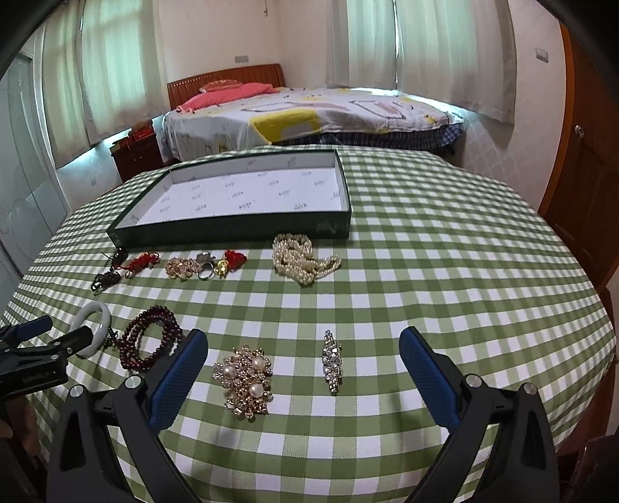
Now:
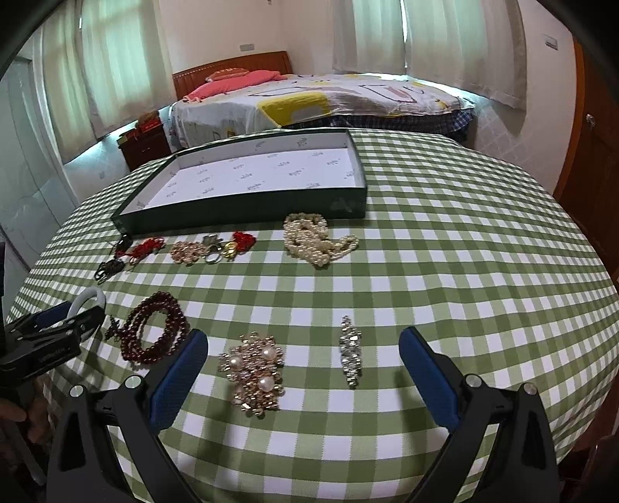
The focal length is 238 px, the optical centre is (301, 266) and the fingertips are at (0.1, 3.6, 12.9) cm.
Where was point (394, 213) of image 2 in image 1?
[376, 234]
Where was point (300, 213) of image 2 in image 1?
[287, 234]
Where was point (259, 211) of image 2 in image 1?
[249, 230]
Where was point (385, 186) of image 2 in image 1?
[369, 206]
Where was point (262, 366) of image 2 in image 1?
[253, 375]
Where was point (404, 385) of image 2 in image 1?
[382, 392]
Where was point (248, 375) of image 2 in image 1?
[240, 382]
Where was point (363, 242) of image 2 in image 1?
[346, 262]
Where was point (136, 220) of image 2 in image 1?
[131, 234]
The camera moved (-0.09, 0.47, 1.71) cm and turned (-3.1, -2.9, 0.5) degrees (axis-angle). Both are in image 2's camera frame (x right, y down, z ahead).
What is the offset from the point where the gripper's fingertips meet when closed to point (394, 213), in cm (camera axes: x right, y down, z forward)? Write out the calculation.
Match in image 1: (376, 234)
Lens distortion: small
With the camera's turn undone = (376, 234) rotated by (3.1, 2.9, -0.5) degrees = (390, 219)
Shift in y = 219 − 213 = 6 px, too small to triangulate
Depth by eye ≈ 22.9 cm
Right of the camera ≈ 9.7 cm
Down from the camera ≈ -5.4 cm
From the fingertips = (right, down, depth) − fingertips = (9.7, -5.4, 22.9) − (0.1, 3.6, 12.9) = (9.6, -9.0, 10.0) cm
Between the fingers? no
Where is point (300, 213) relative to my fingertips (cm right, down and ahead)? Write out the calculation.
Match in image 1: (287, 234)
Lens distortion: small
With the camera's turn undone = (287, 234) rotated by (3.1, 2.9, -0.5) degrees = (299, 221)
Shift in y = 221 − 213 = 8 px, too small to triangulate
Depth by eye ≈ 22.3 cm
Right of the camera = (x − centre x) × depth / focal length = (300 − 301) × 22.3 / 238 = -0.1 cm
Down from the camera = (y − centre y) × depth / focal length = (213 − 266) × 22.3 / 238 = -5.0 cm
From the fingertips = (right, down, depth) − fingertips = (-0.1, -5.0, 22.3) − (0.1, 3.6, 12.9) = (-0.2, -8.6, 9.4) cm
Between the fingers? no
